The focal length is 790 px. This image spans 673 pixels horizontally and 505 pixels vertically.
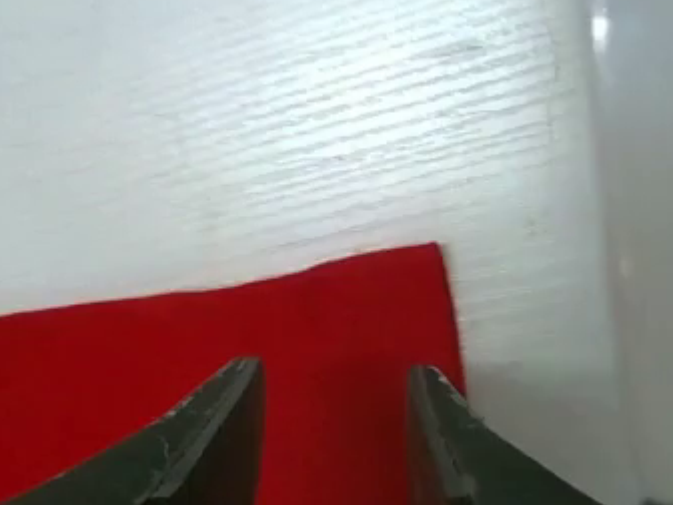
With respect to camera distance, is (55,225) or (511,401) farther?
(55,225)

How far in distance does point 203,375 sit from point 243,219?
4.0 cm

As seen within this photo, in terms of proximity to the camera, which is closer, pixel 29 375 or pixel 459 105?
pixel 459 105

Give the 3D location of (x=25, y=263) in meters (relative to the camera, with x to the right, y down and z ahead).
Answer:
(-0.082, 0.003, 0.209)

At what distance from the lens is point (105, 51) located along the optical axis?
199mm

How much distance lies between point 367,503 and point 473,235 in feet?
0.225

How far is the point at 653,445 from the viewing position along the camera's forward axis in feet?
0.560

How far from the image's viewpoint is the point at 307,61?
186 millimetres

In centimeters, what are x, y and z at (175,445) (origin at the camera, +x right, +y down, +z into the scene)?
(-2.1, 2.5, 10.1)

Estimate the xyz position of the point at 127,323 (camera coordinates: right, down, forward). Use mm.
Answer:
(-53, 18, 200)

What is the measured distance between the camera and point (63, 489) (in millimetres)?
86

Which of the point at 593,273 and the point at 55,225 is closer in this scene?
the point at 593,273

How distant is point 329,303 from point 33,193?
0.084 metres

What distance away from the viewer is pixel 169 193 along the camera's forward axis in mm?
197

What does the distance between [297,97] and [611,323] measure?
0.292ft

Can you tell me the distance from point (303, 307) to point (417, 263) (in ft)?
0.097

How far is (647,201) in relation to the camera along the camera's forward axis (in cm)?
16.8

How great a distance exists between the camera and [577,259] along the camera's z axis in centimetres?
17.3

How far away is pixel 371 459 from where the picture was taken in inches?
7.24

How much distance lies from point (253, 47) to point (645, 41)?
0.088 metres

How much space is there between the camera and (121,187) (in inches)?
7.89
